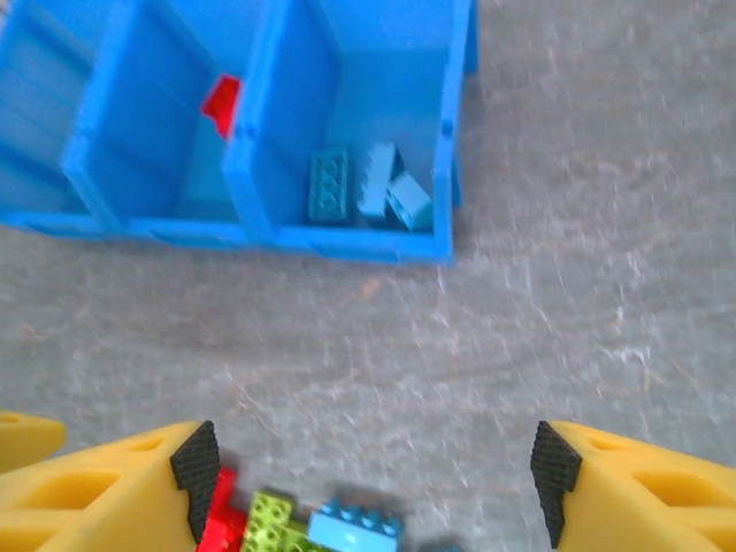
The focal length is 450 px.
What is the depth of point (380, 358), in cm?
37.1
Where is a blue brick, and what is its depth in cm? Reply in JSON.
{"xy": [328, 177], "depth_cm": 39.8}
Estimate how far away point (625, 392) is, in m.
0.32
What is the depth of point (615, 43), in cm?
39.3
